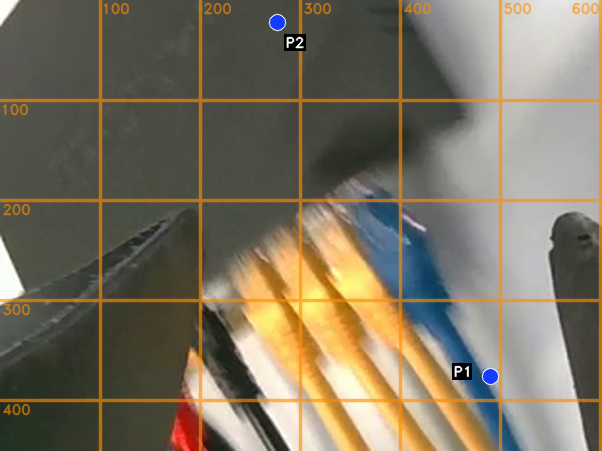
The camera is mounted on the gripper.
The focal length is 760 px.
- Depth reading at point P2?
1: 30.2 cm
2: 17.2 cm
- 2: 17.2 cm
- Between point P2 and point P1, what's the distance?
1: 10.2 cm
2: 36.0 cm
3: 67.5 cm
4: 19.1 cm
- 1: 10.2 cm
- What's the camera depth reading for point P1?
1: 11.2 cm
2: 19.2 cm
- 2: 19.2 cm
